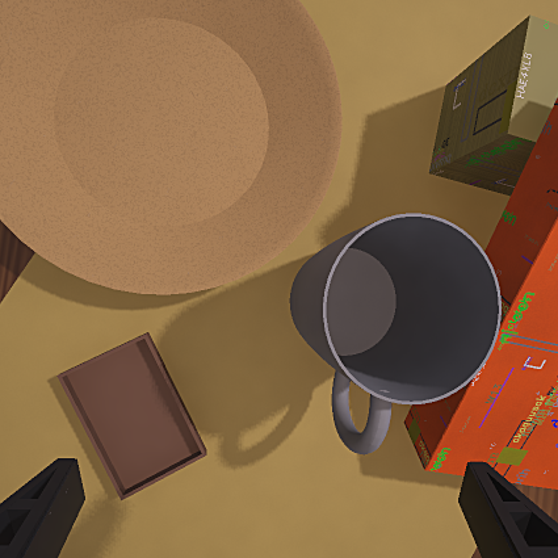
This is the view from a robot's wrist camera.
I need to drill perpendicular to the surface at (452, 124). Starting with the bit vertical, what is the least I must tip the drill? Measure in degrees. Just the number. 90
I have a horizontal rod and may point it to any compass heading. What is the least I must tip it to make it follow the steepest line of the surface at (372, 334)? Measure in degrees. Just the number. 1
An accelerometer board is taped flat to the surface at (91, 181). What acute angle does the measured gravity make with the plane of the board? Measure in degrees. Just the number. 90
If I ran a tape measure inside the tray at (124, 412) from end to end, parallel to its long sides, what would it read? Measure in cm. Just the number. 7.5
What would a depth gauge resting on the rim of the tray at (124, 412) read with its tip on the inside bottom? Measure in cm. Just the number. 0.8
